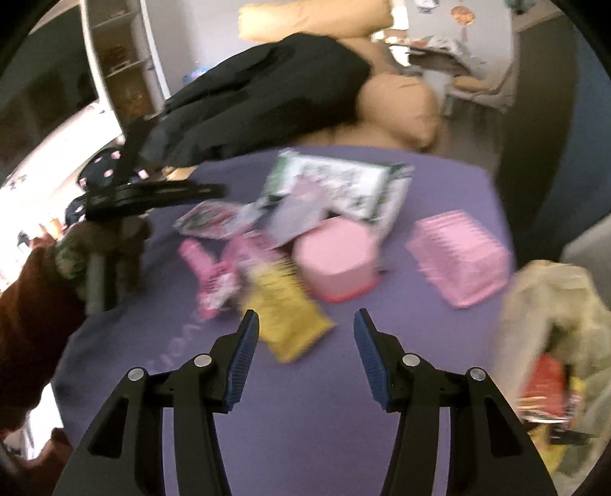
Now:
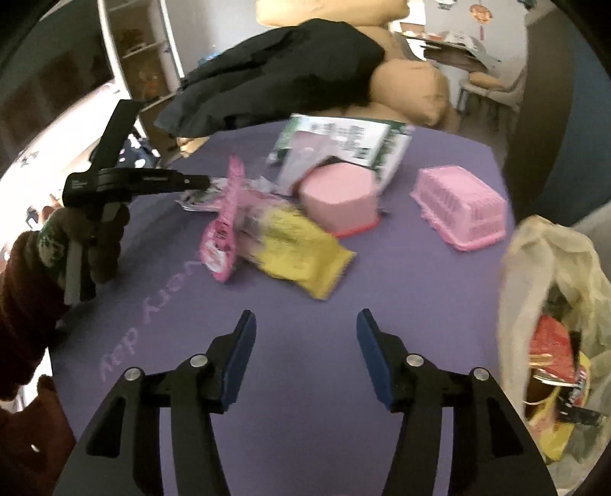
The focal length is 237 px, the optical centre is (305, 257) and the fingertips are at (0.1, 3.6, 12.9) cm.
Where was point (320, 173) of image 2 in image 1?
[316, 233]
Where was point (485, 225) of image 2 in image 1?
[485, 279]
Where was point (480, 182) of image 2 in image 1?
[481, 233]
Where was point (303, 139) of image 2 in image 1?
[295, 185]
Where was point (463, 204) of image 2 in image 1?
[465, 265]
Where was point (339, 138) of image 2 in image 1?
[333, 183]
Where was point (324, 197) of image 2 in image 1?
[320, 264]
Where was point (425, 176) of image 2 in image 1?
[424, 229]
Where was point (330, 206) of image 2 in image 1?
[328, 274]
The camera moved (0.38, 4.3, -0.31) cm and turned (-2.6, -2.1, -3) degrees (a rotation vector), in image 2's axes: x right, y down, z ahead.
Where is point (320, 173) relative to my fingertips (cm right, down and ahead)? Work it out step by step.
Same point in image 1: (316, 233)
Lens distortion: too large to triangulate
Depth by eye ≈ 19.4 cm
Right of the camera ≈ 1.3 cm
Down from the camera ≈ -7.2 cm
From the fingertips = (right, down, depth) − fingertips = (1.3, -7.2, 19.4) − (0.1, 3.6, 12.9) = (1.2, -10.8, 6.5) cm
Between the fingers? no
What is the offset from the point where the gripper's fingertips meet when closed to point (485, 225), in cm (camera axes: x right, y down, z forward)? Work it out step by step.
Same point in image 1: (485, 279)
Lens distortion: too large to triangulate
Depth by eye ≈ 14.0 cm
Right of the camera ≈ 13.6 cm
Down from the camera ≈ -2.4 cm
From the fingertips = (right, down, depth) − fingertips = (13.6, -2.4, 14.0) − (0.1, 3.6, 12.9) = (13.5, -6.0, 1.1) cm
Between the fingers? no
